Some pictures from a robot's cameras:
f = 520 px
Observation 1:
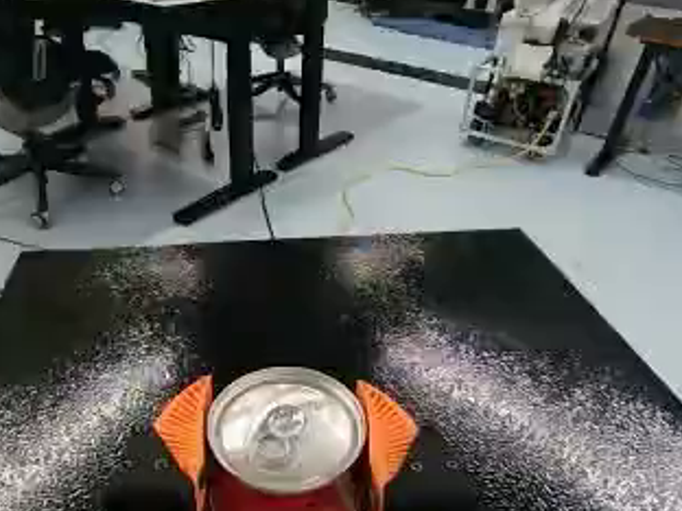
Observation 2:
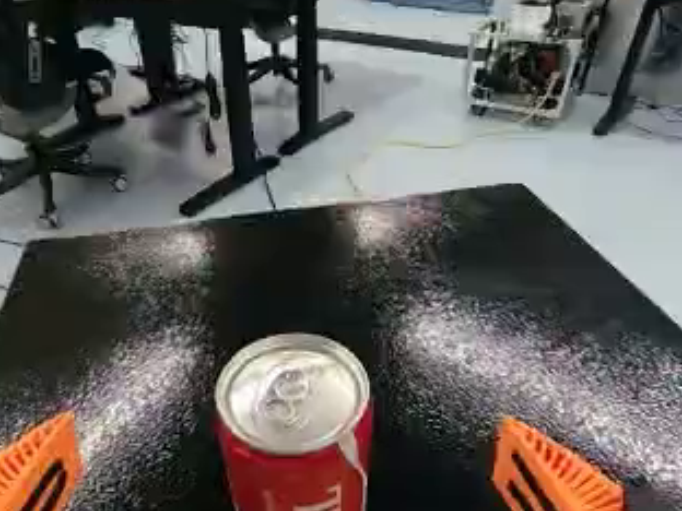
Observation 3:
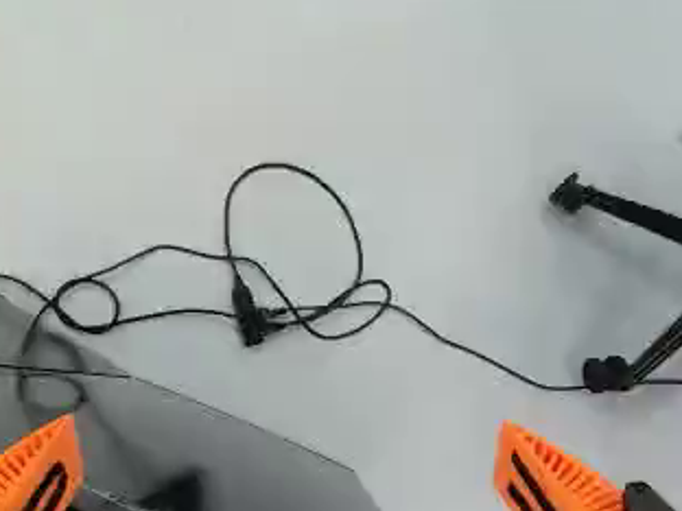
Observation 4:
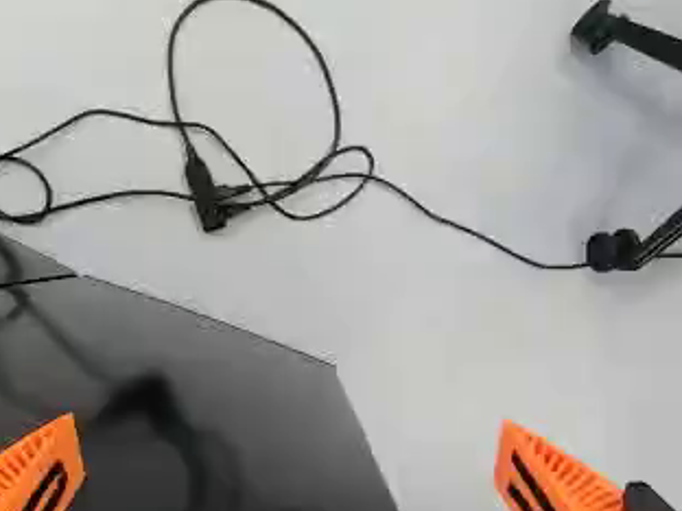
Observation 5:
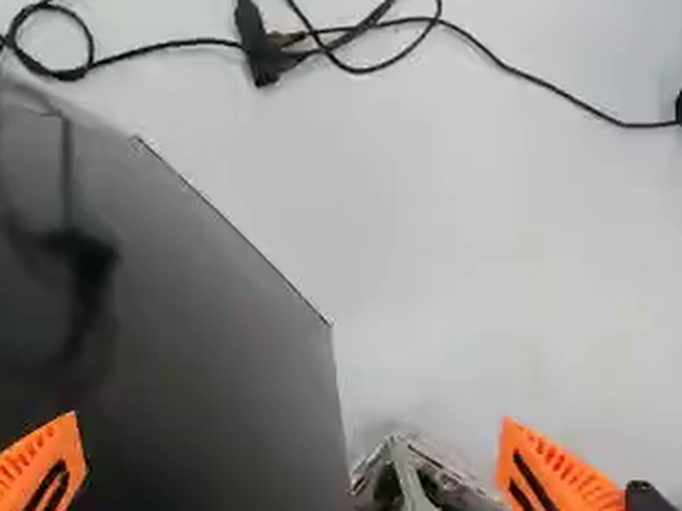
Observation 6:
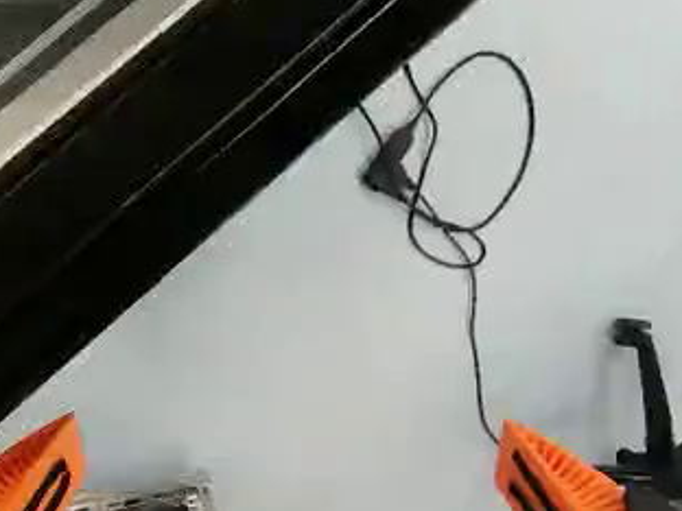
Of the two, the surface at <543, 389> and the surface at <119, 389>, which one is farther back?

The surface at <543, 389> is more distant.

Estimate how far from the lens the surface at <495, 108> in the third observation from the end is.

It's about 97 centimeters away.

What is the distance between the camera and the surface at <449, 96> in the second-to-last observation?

The surface at <449, 96> in the second-to-last observation sits about 91 centimeters away.

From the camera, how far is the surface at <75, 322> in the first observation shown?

Close to 38 centimeters.

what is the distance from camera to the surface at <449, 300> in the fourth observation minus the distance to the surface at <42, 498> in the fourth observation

83 centimeters farther.

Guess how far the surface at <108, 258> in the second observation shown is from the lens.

44 centimeters.

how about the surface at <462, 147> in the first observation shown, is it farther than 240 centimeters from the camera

Yes.

